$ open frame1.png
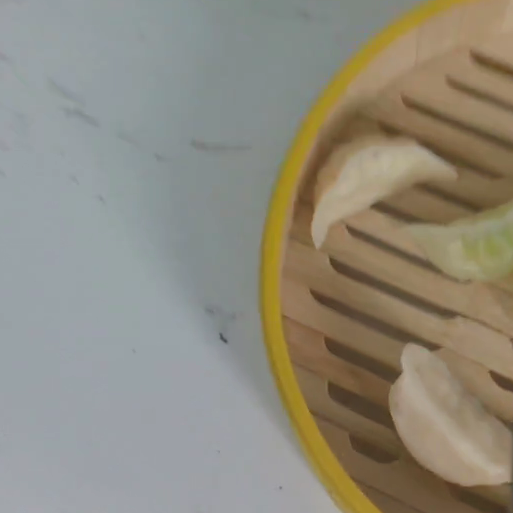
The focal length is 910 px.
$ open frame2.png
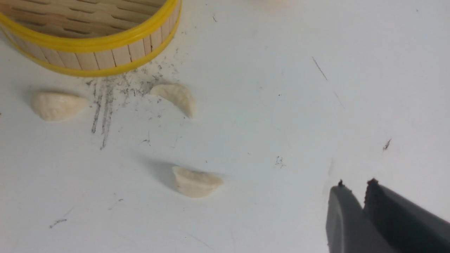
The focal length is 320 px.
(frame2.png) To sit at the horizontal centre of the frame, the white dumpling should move right.
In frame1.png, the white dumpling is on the right.
